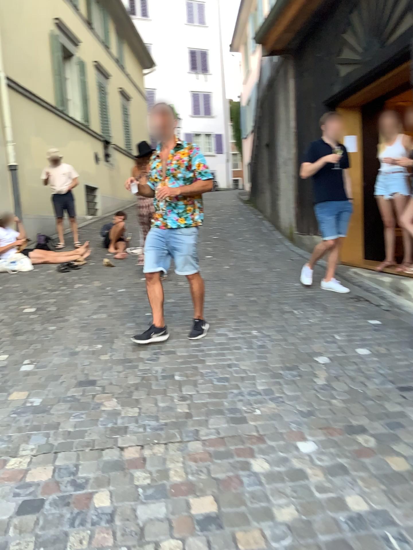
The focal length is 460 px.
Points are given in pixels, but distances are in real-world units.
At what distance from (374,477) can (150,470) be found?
3.23ft

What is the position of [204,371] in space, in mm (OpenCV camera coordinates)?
(-8, 693, 3082)

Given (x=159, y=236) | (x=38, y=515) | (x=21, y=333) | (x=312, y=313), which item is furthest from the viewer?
(x=312, y=313)

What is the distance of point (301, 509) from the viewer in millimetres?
1811

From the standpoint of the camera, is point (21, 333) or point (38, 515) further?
point (21, 333)

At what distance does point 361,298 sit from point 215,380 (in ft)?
7.60

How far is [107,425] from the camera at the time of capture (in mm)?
2428

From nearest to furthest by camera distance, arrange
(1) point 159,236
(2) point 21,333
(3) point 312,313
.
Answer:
(1) point 159,236 < (2) point 21,333 < (3) point 312,313

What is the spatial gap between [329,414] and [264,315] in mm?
1738

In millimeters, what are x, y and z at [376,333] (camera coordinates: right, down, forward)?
(1386, 520, 3711)

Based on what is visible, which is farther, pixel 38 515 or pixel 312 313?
pixel 312 313

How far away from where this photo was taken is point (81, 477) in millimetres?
2029

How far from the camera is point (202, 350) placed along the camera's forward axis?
3.45 m

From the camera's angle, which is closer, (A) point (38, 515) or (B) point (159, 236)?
(A) point (38, 515)

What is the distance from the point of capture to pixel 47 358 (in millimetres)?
3305

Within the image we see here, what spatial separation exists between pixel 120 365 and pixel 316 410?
1374 millimetres

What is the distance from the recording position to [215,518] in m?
1.77

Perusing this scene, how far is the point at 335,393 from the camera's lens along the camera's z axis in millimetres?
2723

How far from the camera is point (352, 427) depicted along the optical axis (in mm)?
2361

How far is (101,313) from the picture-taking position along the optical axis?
430cm

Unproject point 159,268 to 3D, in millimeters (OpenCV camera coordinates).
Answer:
(-357, -3, 3521)

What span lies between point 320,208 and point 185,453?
3.34 m

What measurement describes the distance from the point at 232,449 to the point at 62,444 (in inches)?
33.1
